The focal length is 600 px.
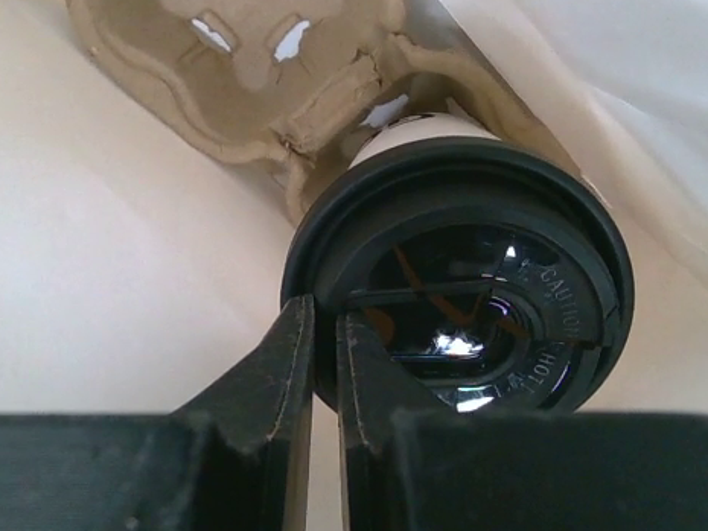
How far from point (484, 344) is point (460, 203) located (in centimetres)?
3.7

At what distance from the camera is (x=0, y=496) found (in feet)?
0.102

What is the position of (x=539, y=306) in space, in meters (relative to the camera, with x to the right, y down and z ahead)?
(0.043, 0.009, 0.140)

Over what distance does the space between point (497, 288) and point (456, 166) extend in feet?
0.098

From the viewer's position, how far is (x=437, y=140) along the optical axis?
14.1 cm

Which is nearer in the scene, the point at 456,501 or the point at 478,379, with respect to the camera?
the point at 456,501

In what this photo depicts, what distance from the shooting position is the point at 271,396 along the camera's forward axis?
0.280 feet

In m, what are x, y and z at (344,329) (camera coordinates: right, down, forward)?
(-0.002, 0.013, 0.120)

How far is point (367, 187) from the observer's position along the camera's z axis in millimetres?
142

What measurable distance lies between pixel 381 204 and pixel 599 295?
54 mm

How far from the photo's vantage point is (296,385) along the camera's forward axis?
0.306 feet

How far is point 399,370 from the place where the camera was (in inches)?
3.83

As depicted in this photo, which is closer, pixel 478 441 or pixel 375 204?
pixel 478 441

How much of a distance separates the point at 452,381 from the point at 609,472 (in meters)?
0.116

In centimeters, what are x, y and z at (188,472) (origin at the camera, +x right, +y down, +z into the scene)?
(-1.1, 1.4, 3.9)

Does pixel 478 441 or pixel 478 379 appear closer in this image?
pixel 478 441

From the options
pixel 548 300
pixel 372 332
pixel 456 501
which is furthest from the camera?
pixel 548 300

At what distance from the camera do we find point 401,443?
39 mm

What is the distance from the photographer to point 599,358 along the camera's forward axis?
0.145 meters

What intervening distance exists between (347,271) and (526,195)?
0.144 ft

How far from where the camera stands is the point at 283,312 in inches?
5.20

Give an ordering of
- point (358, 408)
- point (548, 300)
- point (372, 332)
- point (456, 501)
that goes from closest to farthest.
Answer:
point (456, 501)
point (358, 408)
point (372, 332)
point (548, 300)

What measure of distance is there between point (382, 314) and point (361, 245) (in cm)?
1.9
